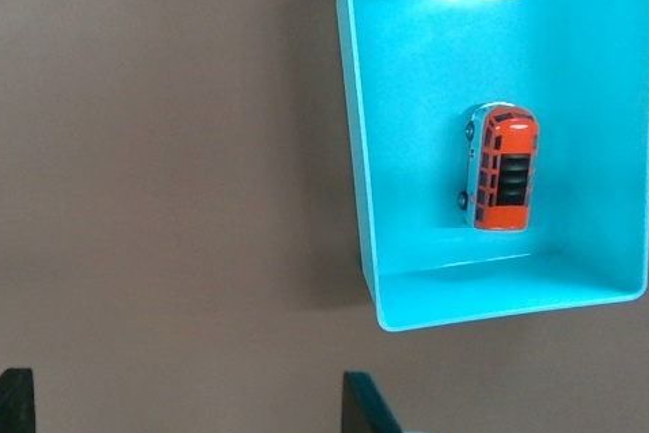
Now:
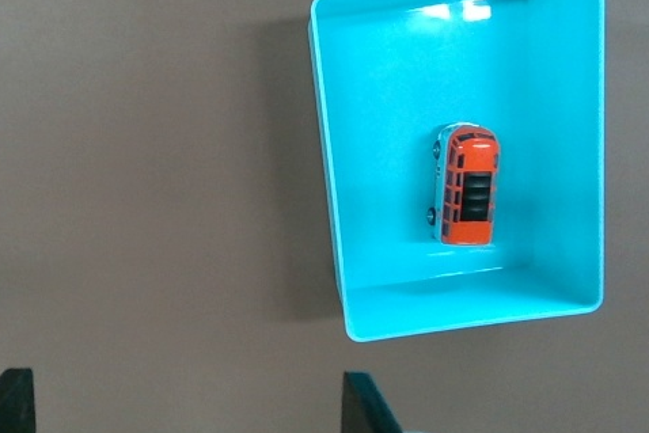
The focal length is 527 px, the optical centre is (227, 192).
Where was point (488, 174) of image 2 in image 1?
[526, 156]
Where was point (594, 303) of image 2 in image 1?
[636, 290]
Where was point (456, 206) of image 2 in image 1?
[492, 190]
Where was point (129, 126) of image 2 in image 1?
[147, 108]
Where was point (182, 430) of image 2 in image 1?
[202, 422]
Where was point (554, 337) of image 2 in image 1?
[588, 325]
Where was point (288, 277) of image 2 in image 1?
[313, 264]
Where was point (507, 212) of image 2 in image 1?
[542, 196]
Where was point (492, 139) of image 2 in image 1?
[530, 119]
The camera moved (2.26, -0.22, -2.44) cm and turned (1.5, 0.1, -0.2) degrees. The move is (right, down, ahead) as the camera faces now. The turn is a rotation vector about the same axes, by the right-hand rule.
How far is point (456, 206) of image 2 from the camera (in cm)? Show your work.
In image 1: (492, 190)
Lens distortion: small
Corrected for the turn = (492, 190) rotated by (-1.5, -0.1, 0.2) degrees = (491, 205)
Parallax in x = 491 − 456 = 35 px
Pixels from centre = 491 − 227 = 264 px
Depth = (focal length × move right − pixels from centre × move ahead) / parallax = (527 × 2.26 − 264 × (-2.44)) / 35 = (1191.02 − (-644.16)) / 35 = 1835.18 / 35 = 52.4 cm
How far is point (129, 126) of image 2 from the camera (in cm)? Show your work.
In image 1: (147, 108)
Lens distortion: small
Corrected for the turn = (147, 108) rotated by (-1.5, -0.1, 0.2) degrees = (147, 122)
Parallax in x = 147 − 129 = 18 px
Pixels from centre = 147 − 227 = -80 px
Depth = (focal length × move right − pixels from centre × move ahead) / parallax = (527 × 2.26 − (-80) × (-2.44)) / 18 = (1191.02 − 195.2) / 18 = 995.82 / 18 = 55.3 cm
